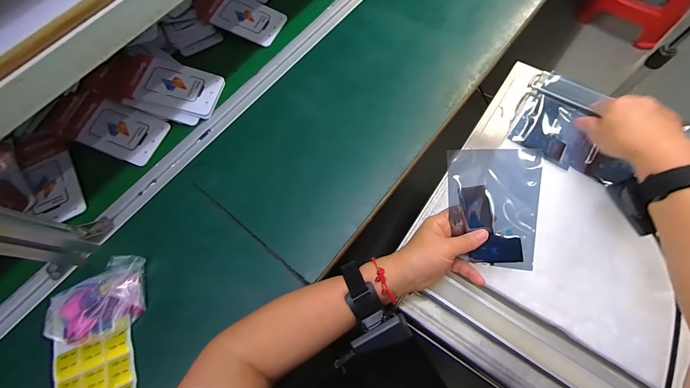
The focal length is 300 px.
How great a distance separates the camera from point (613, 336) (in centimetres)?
36.1

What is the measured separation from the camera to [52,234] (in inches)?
15.87

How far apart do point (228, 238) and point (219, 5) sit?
0.462m

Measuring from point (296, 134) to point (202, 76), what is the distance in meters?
0.207

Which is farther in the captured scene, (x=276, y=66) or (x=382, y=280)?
(x=276, y=66)

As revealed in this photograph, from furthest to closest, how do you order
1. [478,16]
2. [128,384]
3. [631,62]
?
[631,62] > [478,16] > [128,384]

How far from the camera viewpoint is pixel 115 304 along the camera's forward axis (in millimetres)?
394

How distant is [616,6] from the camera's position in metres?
1.336

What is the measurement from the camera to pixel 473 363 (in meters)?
0.391

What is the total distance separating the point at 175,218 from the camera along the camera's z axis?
17.63 inches

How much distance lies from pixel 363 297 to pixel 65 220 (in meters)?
0.466

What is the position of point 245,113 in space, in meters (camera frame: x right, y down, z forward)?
(-0.172, -0.140, 0.511)

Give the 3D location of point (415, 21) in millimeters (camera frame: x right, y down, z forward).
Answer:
(132, -324, 556)

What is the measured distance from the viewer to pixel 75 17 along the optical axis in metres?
0.297

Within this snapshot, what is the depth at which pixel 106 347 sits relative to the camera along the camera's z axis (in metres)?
0.385

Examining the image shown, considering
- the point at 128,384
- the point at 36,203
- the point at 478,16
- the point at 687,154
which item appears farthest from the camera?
the point at 478,16

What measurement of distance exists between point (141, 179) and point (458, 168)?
19.02 inches

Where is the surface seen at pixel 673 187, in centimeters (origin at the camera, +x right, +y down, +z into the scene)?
(33.5, -0.7, 30.1)

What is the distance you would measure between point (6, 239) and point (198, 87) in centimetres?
32.7

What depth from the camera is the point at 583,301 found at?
38.1cm

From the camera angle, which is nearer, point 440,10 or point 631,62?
point 440,10

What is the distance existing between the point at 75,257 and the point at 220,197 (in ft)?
0.713
